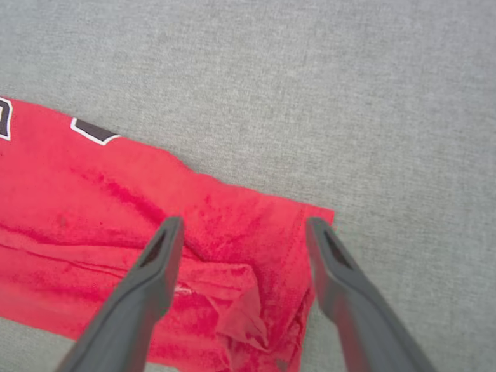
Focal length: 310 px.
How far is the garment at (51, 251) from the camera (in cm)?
20.8
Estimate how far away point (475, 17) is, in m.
0.20
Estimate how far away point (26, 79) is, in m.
0.24
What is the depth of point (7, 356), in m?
0.21
